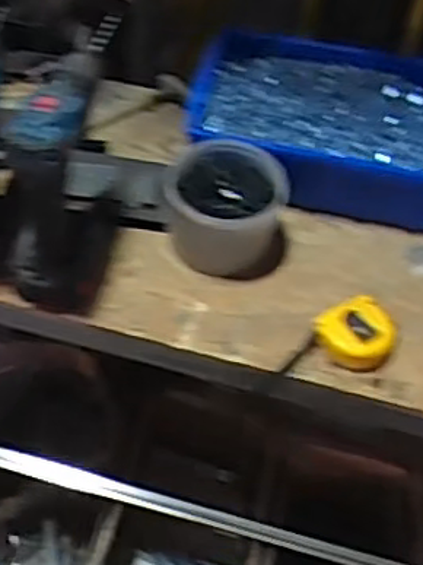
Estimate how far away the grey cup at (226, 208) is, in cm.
86.8
